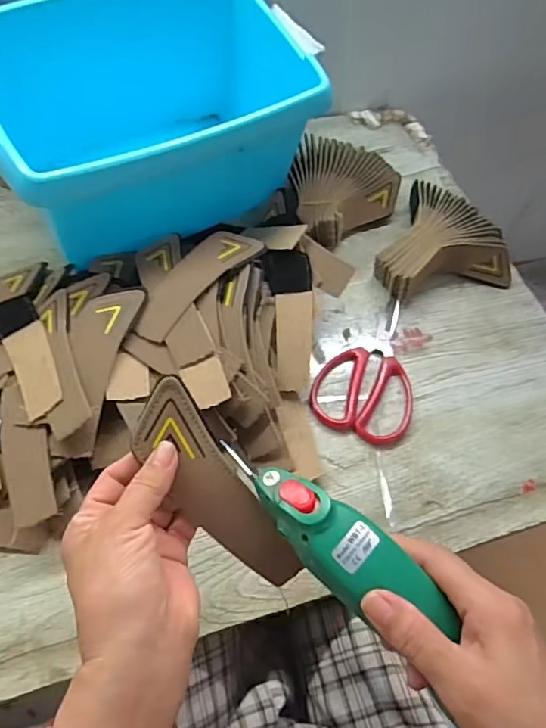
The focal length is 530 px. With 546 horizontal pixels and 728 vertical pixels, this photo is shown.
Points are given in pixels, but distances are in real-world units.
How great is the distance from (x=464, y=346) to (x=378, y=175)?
9.45 inches

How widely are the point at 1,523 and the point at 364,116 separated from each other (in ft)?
2.309

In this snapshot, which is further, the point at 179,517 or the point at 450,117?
the point at 450,117

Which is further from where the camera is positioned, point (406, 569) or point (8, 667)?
point (8, 667)

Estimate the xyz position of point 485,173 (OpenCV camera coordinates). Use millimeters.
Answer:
(674, -604, 1670)

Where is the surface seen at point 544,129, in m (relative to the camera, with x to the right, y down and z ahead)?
(0.775, -0.671, 1.503)

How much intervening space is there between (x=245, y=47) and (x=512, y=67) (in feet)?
3.778

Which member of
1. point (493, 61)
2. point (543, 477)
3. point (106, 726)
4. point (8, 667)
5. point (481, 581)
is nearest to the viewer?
point (106, 726)

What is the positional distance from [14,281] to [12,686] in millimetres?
368

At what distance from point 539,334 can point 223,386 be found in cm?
37.9

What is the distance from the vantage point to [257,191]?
615mm

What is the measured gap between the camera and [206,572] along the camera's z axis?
427 mm

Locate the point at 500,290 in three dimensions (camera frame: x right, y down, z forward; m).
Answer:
(0.271, -0.087, 0.626)

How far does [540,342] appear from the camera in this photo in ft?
1.921

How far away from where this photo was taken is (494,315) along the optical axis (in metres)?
0.607

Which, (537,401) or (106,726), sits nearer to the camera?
(106,726)

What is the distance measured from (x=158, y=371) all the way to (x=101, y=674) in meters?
0.258

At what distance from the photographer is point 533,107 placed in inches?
58.20

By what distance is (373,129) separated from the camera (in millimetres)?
773

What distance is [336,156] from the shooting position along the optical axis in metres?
0.660

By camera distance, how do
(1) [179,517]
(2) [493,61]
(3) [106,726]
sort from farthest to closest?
(2) [493,61] > (1) [179,517] > (3) [106,726]

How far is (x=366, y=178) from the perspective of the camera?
649mm

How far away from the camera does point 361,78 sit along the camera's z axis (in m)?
1.655
